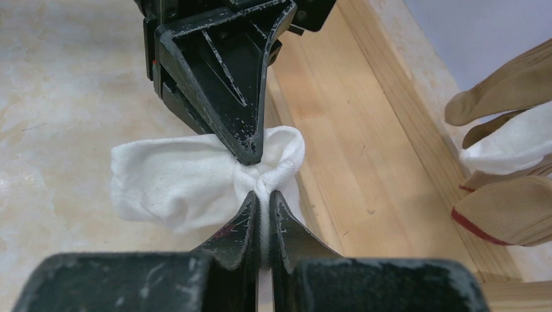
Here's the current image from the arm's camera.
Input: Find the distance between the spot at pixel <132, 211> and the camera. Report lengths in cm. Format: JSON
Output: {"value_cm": 15.6}
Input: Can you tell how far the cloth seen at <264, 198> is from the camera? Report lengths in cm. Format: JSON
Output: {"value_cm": 13.2}
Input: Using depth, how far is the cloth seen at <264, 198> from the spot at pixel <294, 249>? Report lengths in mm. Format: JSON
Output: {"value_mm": 56}
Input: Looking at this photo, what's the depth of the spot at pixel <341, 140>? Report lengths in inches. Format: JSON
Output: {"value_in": 15.0}
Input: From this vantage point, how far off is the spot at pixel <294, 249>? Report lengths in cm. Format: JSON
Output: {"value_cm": 7.7}
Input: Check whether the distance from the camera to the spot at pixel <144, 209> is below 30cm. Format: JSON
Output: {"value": true}
